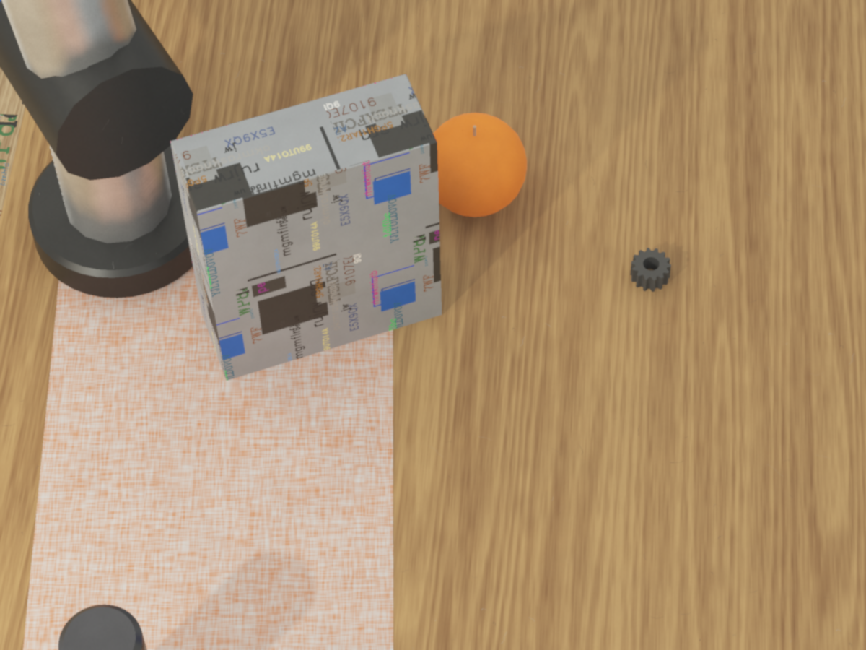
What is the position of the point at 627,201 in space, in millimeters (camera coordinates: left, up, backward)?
(-151, 96, -1778)

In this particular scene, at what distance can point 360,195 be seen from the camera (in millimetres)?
1565

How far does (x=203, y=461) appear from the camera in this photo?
5.427 feet

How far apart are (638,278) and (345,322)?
0.225 metres

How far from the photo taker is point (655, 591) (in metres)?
1.591

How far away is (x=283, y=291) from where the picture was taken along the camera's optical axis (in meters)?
1.625

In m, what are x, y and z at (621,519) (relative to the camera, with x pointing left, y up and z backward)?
(-0.134, -0.138, -1.623)

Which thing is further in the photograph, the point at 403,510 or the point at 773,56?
the point at 773,56

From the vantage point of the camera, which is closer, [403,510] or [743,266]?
[403,510]

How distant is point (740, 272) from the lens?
5.704ft

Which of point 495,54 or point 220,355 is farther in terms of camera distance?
point 495,54

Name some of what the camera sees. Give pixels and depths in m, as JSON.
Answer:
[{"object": "gear", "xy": [651, 263], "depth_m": 1.736}]

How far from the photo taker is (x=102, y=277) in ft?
5.606

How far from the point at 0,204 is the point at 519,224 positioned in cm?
111.1

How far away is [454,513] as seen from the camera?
5.341ft

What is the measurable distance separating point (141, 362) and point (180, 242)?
96mm

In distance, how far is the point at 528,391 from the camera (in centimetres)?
168.3

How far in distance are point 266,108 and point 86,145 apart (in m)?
0.278
